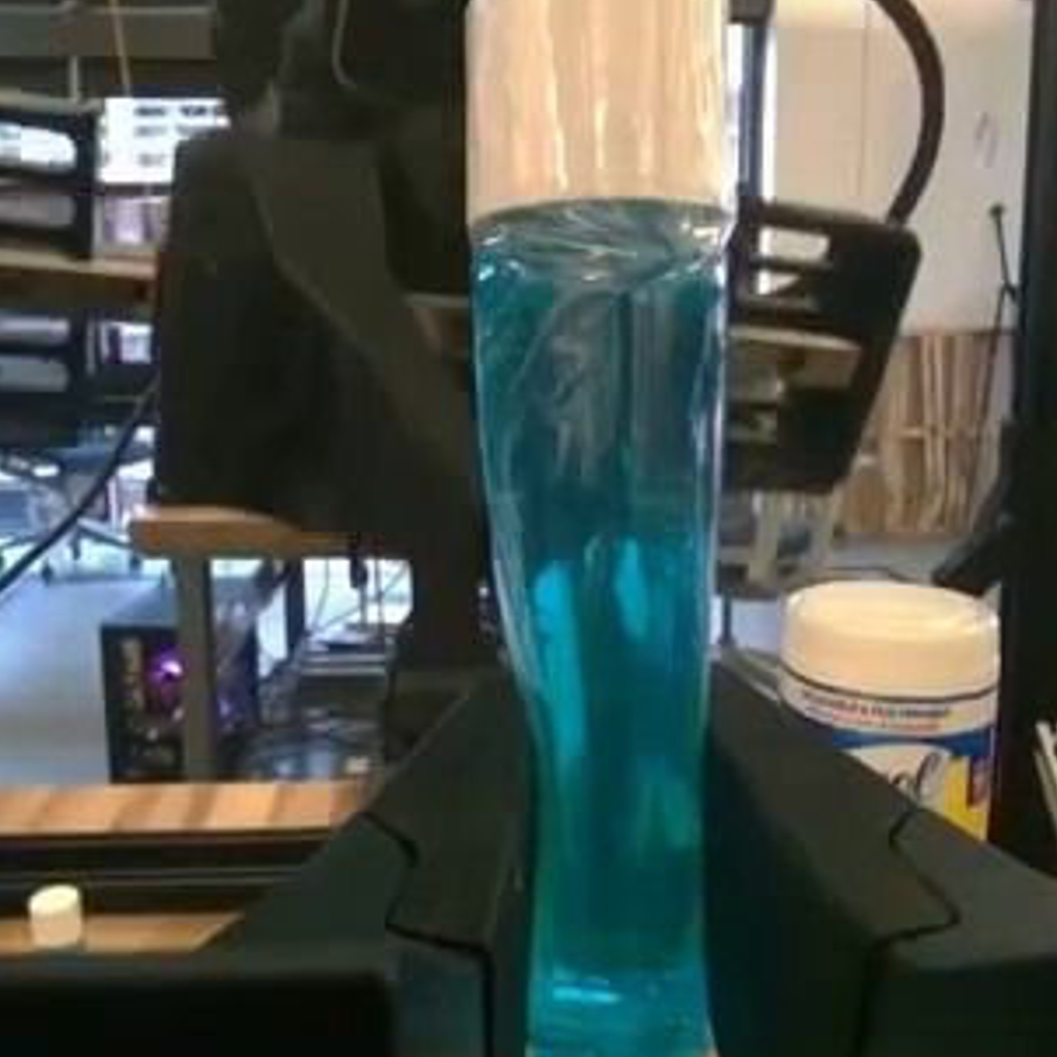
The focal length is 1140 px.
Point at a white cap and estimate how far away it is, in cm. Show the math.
Position in the image: (593, 22)
Opposite edges: (466, 89), (721, 79)
Size in pixels = √((721 − 466)² + (89 − 79)²) = 255 px
Actual size ≈ 2.1 cm
Distance from the camera = focal length × actual size ÷ size in pixels = 1140 × 2.1 ÷ 255 = 9.4 cm
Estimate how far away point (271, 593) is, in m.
2.98
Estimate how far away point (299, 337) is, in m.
0.17
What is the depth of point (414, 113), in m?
0.20
